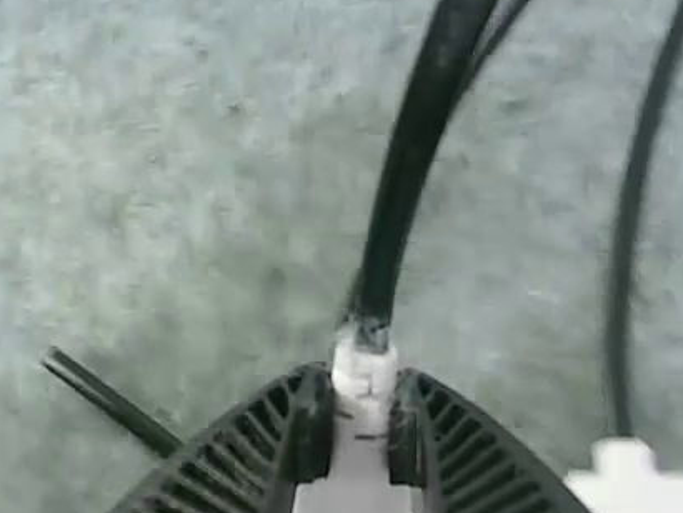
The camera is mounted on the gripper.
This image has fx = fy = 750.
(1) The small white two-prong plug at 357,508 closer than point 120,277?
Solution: Yes
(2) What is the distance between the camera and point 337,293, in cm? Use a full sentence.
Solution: Relative to the camera, point 337,293 sits at a depth of 19 centimetres.
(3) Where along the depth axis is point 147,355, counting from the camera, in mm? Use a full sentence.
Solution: The depth of point 147,355 is 194 millimetres.
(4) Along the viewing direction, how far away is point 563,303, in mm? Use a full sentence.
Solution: From the viewpoint of this photo, point 563,303 is 179 millimetres away.
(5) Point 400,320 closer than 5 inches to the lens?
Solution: No
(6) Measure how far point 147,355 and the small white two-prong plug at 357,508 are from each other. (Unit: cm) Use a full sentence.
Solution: The direct distance between point 147,355 and the small white two-prong plug at 357,508 works out to 9 centimetres.
